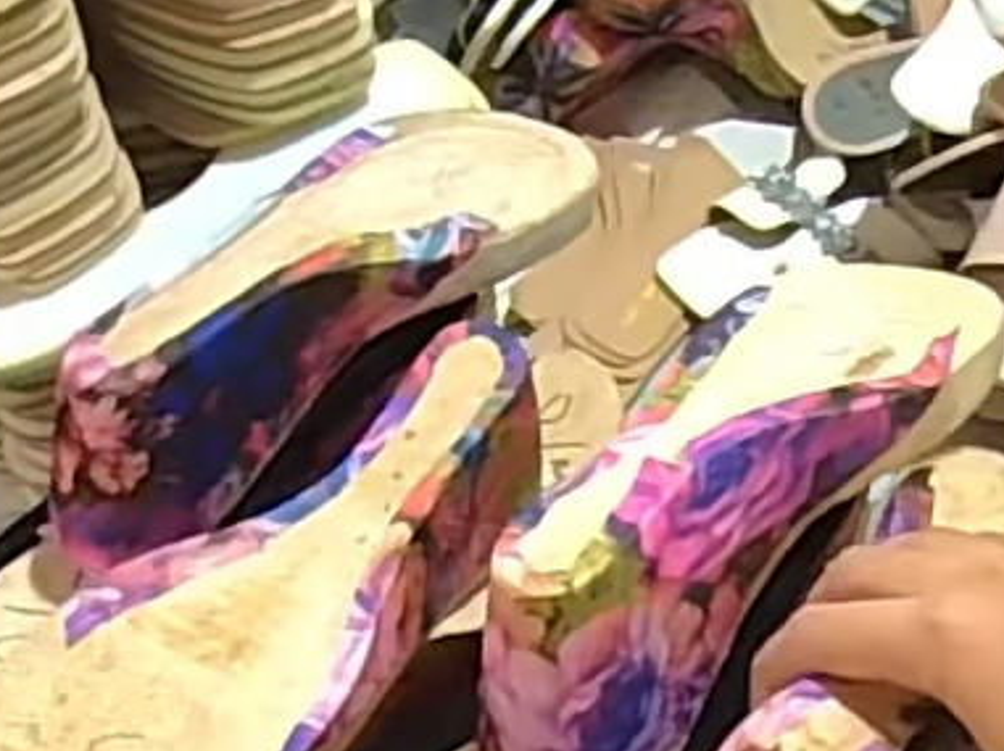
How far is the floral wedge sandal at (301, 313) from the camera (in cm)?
52.8
